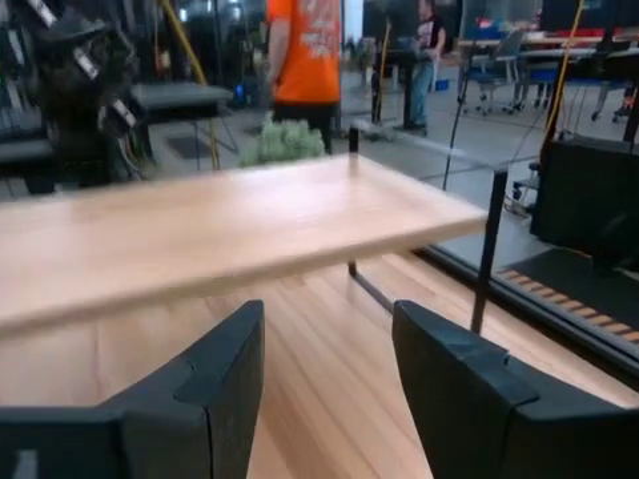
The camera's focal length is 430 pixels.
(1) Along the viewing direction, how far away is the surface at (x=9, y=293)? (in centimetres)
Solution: 21.8 centimetres or so.
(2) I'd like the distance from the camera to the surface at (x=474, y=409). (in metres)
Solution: I'd say 0.070 metres.
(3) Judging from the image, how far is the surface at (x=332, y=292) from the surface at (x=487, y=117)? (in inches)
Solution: I get 201.0 inches.
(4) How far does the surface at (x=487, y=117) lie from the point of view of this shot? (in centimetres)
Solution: 501.9 centimetres from the camera.
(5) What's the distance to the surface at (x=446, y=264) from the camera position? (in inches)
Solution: It's about 20.8 inches away.
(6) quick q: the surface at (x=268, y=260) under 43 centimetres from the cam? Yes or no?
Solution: yes
